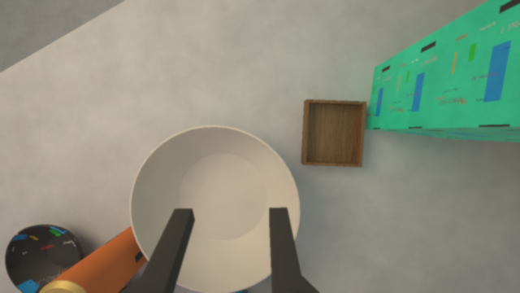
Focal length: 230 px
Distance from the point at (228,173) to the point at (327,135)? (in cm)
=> 14.6 cm
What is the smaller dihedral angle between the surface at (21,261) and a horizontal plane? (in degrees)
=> 55 deg
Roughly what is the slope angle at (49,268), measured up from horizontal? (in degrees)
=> 39 deg
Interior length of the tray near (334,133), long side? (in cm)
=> 7.8 cm
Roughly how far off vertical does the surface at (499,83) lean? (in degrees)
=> 0 deg
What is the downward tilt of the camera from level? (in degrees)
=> 86 deg
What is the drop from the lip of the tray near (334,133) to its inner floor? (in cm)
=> 1.5 cm
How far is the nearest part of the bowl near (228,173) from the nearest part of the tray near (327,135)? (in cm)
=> 3.1 cm
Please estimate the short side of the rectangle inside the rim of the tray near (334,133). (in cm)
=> 7.0 cm
